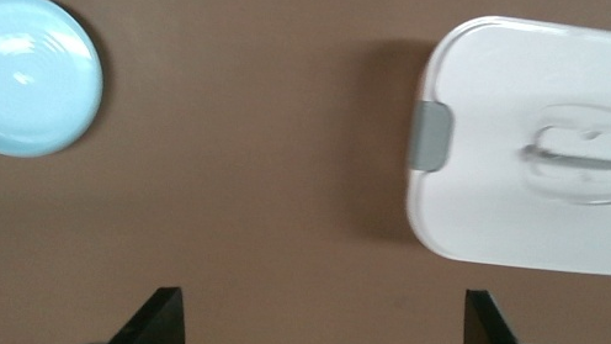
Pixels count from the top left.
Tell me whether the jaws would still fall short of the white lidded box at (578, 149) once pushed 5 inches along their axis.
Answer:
Yes.
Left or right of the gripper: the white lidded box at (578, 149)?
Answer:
Right.
